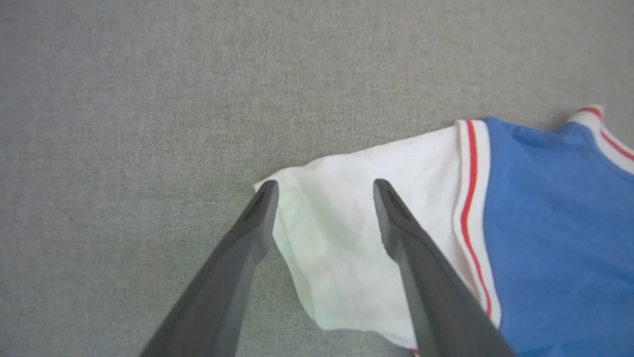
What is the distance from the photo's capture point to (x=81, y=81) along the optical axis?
133mm

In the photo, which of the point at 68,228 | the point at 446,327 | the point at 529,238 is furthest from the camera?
the point at 529,238

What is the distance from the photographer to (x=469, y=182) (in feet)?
0.47

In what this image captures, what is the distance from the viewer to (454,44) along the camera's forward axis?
0.16 metres

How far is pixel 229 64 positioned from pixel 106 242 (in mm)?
120

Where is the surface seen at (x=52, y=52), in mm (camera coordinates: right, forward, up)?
(-154, 133, 68)

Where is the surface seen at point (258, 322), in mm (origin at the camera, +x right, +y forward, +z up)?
(-32, 133, -84)

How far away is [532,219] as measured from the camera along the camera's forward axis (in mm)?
149

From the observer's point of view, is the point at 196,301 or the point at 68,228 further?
the point at 68,228

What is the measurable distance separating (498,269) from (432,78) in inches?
4.94

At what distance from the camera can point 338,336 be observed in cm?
13.8

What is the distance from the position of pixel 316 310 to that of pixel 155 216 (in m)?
0.10

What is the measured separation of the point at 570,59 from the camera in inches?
6.67

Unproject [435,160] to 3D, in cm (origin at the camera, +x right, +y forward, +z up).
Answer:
(7.2, 14.7, 0.6)

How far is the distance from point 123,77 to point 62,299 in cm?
12.8

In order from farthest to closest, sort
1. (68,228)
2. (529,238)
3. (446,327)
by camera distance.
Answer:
1. (529,238)
2. (68,228)
3. (446,327)

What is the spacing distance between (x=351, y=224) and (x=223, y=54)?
0.400ft

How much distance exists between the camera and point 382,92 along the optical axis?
14.8cm

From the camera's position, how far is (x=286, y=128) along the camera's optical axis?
140 millimetres

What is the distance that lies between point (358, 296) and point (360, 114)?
10.4 cm

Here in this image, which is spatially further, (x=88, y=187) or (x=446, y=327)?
(x=88, y=187)

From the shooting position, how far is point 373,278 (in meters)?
0.14
